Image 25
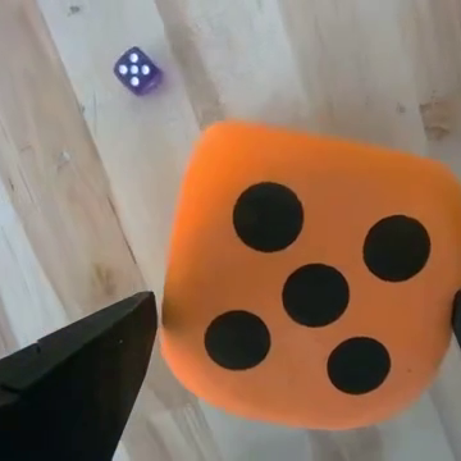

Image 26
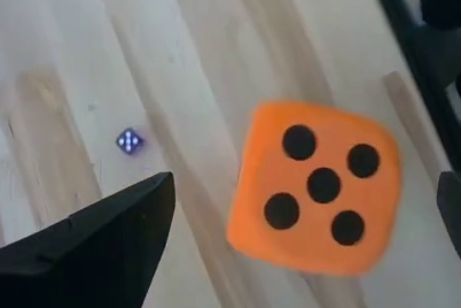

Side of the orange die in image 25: right.
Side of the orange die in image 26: right.
